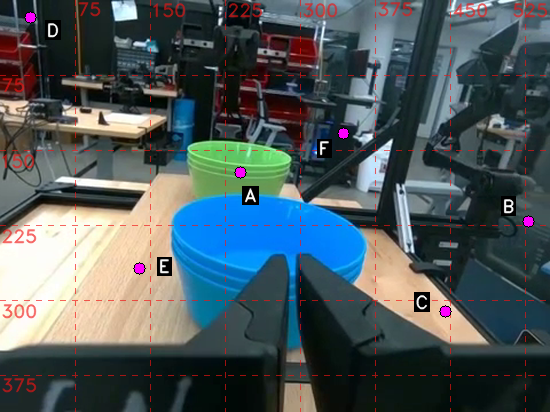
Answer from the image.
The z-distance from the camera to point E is 0.9 ft.
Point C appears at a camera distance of 1.8 ft.
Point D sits 11.7 ft from the camera.
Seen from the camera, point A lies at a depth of 1.2 ft.
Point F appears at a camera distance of 12.4 ft.
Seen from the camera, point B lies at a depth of 4.6 ft.
